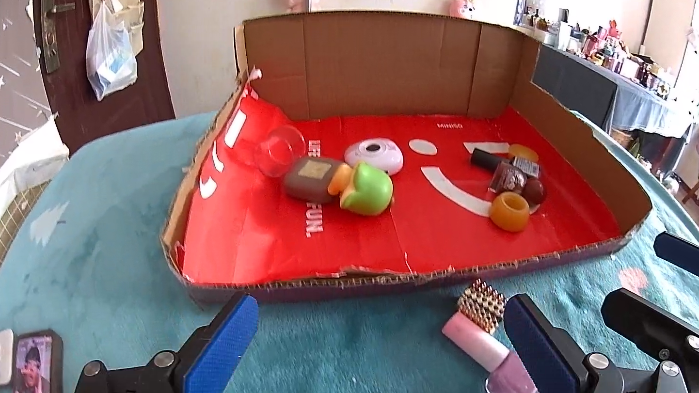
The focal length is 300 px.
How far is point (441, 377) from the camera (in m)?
0.151
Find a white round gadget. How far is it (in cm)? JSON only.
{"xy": [377, 151], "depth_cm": 26.5}
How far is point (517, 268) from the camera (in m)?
0.172
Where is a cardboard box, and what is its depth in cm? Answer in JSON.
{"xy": [329, 64], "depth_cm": 31.8}
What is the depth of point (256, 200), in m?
0.227
